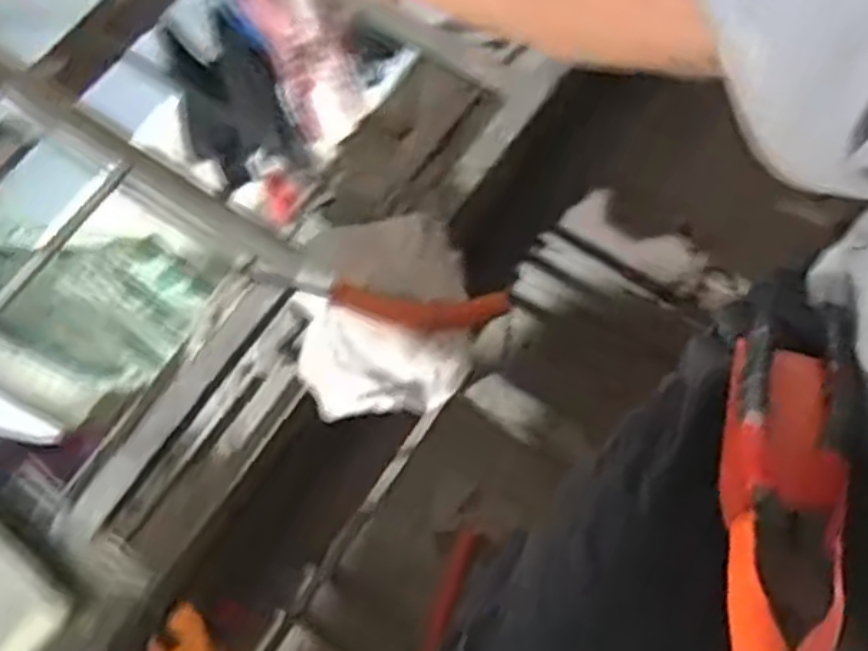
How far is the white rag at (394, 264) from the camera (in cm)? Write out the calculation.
Edge pixels: (386, 218), (386, 414)
Real size: about 15.8 cm
Size in the image = 414 - 218 = 196 px
Focal length: about 920 px
Distance = focal length * real size / size in the image = 920 * 15.8 / 196 = 74.2 cm
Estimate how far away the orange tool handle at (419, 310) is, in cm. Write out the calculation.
Edge pixels: (326, 299), (511, 307)
Real size: about 14.6 cm
Size in the image = sqrt((511 - 326)^2 + (307 - 299)^2) = 185 px
Distance = focal length * real size / size in the image = 920 * 14.6 / 185 = 72.6 cm
